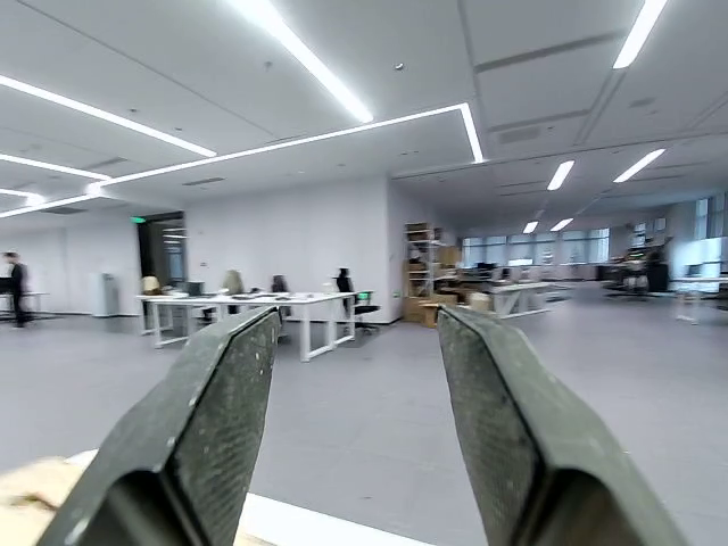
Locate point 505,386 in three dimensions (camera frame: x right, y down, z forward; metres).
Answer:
(0.025, 0.016, 0.061)

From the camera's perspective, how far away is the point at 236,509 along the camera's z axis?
7.1cm

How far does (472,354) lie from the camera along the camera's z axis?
74 millimetres

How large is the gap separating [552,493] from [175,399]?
0.201 feet

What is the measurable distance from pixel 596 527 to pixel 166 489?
0.205 feet

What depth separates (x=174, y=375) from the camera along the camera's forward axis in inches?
2.52

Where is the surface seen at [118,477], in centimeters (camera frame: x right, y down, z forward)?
(-3.6, 2.7, 5.2)

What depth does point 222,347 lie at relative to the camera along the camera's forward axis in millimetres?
70

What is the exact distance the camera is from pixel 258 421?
0.09 meters

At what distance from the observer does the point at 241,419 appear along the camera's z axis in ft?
0.24

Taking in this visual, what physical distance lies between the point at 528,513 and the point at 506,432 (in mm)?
12

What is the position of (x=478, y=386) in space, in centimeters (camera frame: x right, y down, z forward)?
(2.4, 1.9, 7.2)

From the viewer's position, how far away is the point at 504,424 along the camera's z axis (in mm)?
60

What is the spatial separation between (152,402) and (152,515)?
18 mm

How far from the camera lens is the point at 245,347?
7.7 centimetres

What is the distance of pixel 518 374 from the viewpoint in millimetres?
62
